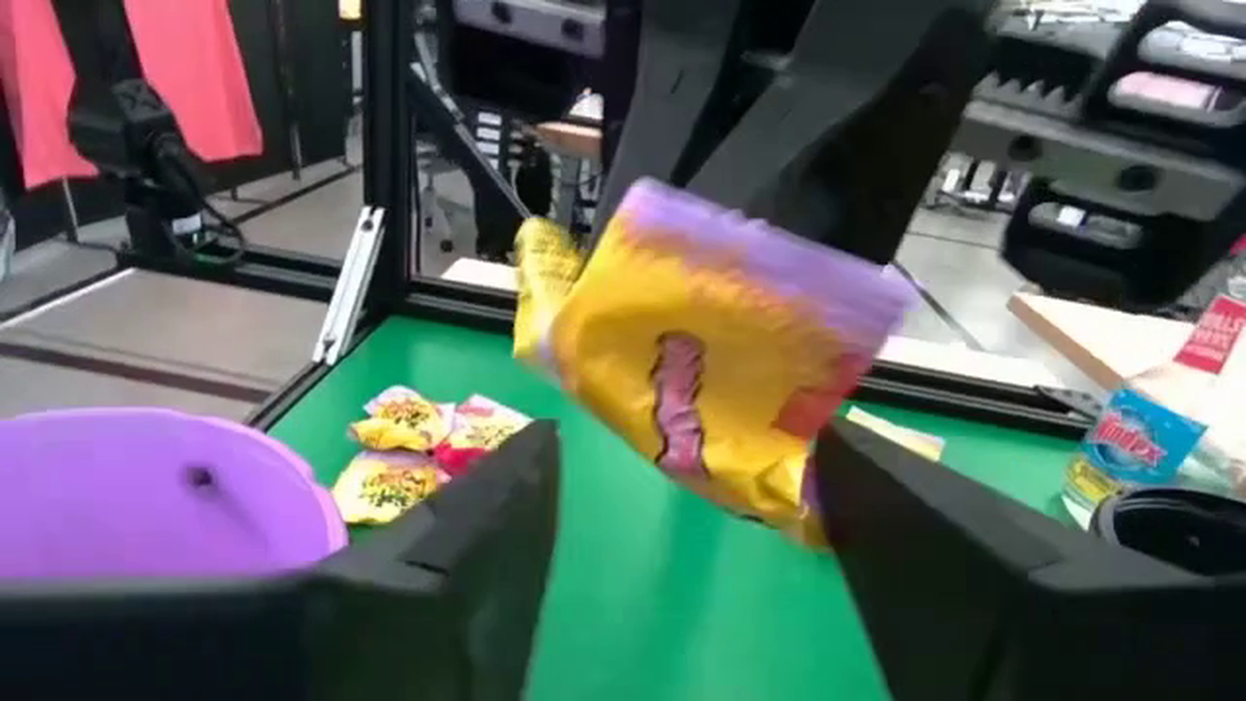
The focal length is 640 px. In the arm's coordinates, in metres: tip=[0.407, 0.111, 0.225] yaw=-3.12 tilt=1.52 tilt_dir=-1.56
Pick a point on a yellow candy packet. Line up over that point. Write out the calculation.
Yellow candy packet: pixel (403, 425)
Spot straight below the gripper: (683, 456)
Gap right in the picture: about -0.134 m
Gap up in the picture: about 0.288 m
Picture right, in the arm's axes = (cos(yaw), sin(yaw)) = (cos(-3.12), sin(-3.12)) = (-1.000, -0.022)
Picture up, in the arm's axes = (-sin(yaw), cos(yaw)) = (0.022, -1.000)
Move = gap right * picture right + gap up * picture up = -0.134 * (-1.000, -0.022) + 0.288 * (0.022, -1.000) = (0.140, -0.285) m
New position = tip + move = (0.407, 0.111) + (0.140, -0.285) = (0.547, -0.174) m
Length of the move = sqrt(0.140^2 + (-0.285)^2) = 0.318 m
Lined up before moving (within 0.02 m)? 0.318 >= 0.02, so no
